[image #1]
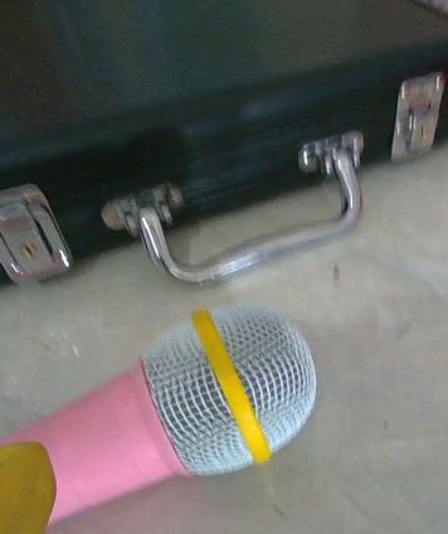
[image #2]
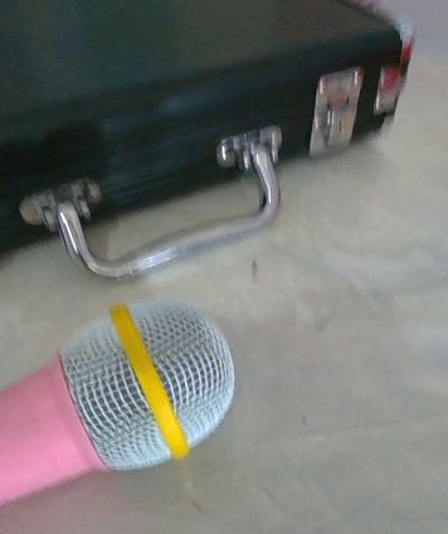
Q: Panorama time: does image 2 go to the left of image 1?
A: no
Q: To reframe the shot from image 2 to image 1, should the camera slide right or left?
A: left
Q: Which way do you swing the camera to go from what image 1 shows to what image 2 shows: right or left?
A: right
